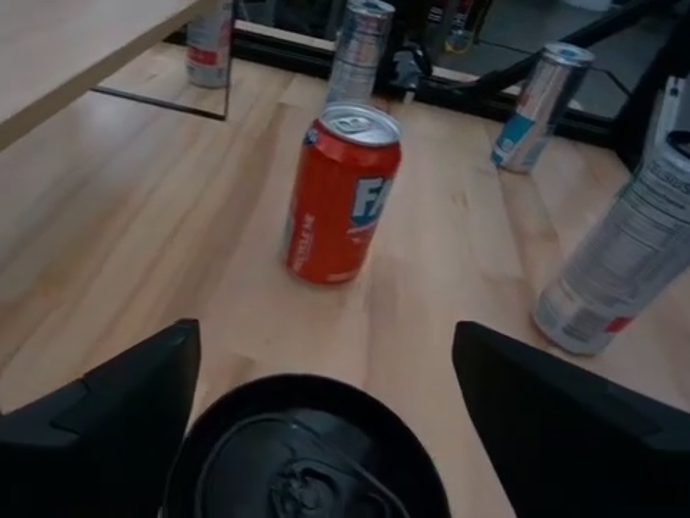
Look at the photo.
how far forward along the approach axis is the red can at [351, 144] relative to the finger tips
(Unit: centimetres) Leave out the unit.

19.2

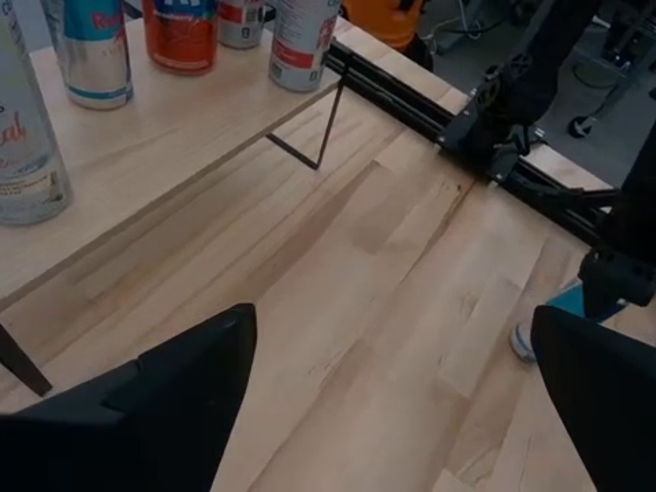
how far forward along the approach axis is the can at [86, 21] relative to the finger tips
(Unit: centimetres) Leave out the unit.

25.4

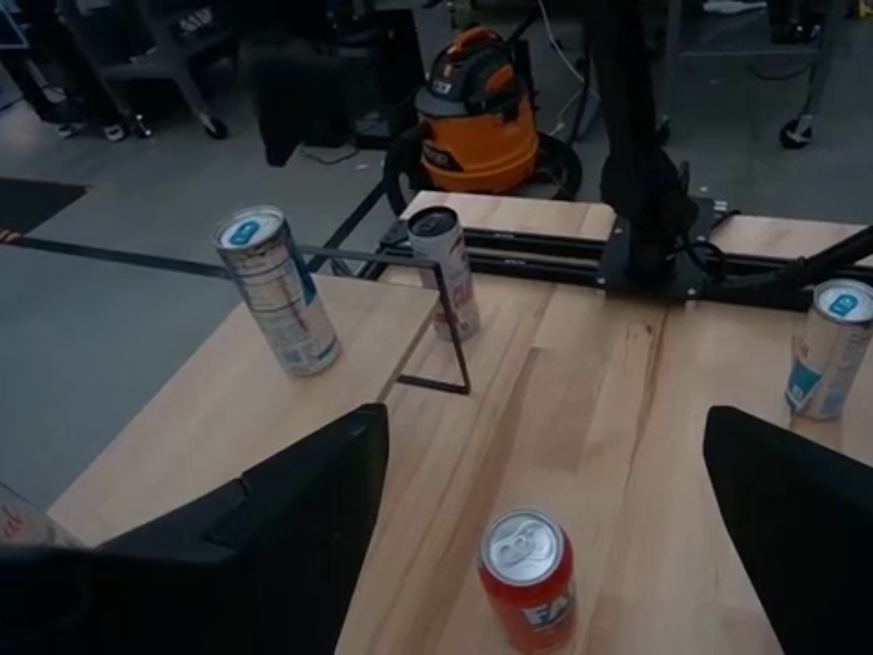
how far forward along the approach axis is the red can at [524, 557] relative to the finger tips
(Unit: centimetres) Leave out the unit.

21.2

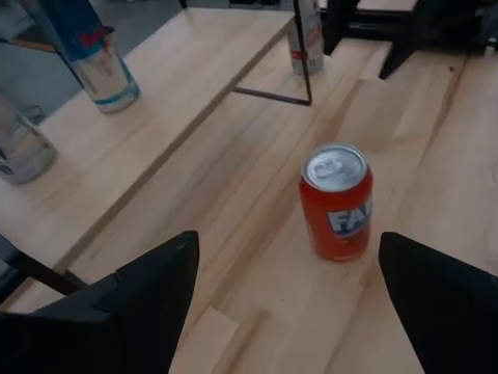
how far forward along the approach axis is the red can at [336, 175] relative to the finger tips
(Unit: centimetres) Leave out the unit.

17.0

